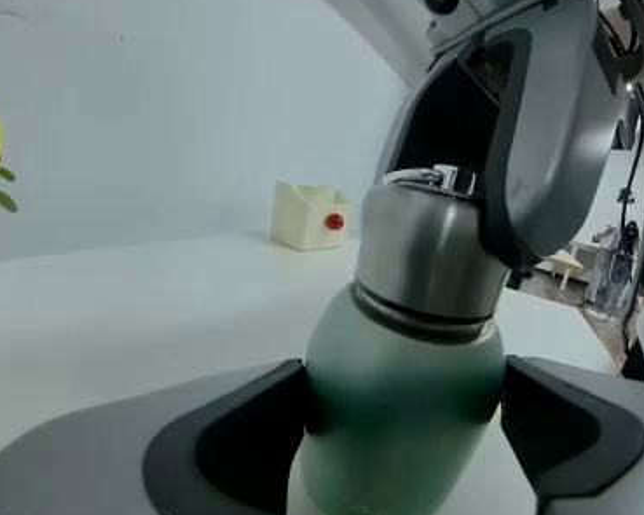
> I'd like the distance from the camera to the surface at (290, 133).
0.640 m
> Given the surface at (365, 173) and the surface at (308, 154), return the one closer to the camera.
the surface at (308, 154)
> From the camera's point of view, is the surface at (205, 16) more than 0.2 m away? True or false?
true
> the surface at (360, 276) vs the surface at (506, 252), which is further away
the surface at (360, 276)
